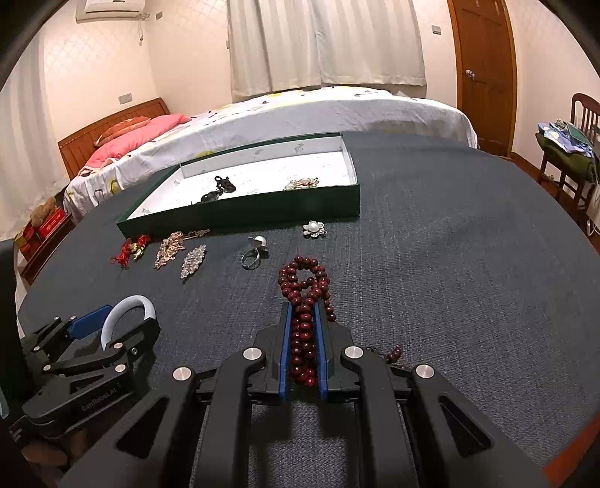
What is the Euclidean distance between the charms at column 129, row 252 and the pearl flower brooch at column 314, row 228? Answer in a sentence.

The charms at column 129, row 252 and the pearl flower brooch at column 314, row 228 sit about 24.6 centimetres from each other.

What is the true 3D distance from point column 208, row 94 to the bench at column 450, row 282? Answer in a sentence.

The Euclidean distance from point column 208, row 94 to the bench at column 450, row 282 measures 240.6 centimetres.

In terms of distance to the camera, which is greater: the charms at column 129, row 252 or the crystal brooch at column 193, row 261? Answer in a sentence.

For the charms at column 129, row 252 versus the crystal brooch at column 193, row 261, the deeper object is the charms.

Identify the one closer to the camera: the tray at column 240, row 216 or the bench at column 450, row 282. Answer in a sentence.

Of the tray at column 240, row 216 and the bench at column 450, row 282, the lower depth value goes to the bench.

